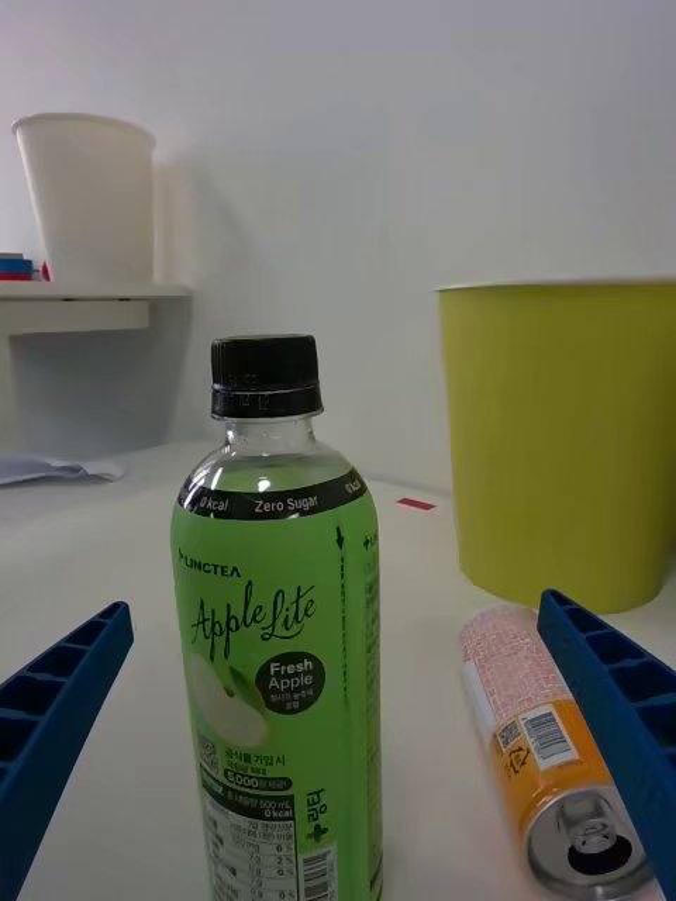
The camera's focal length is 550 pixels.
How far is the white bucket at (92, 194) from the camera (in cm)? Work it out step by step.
Real size ≈ 17.0 cm
Edge pixels: (33, 199), (151, 199)
Size in the image = 151 − 33 = 118 px
Depth = focal length × real size / size in the image = 550 × 17.0 / 118 = 79.2 cm
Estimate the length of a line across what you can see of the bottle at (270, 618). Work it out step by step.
Real size ≈ 5.9 cm
Edge pixels: (178, 619), (377, 617)
Size in the image = √((377 − 178)² + (619 − 617)²) = 199 px
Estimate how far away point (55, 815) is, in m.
0.246
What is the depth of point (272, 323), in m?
0.807
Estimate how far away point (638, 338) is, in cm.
32.3
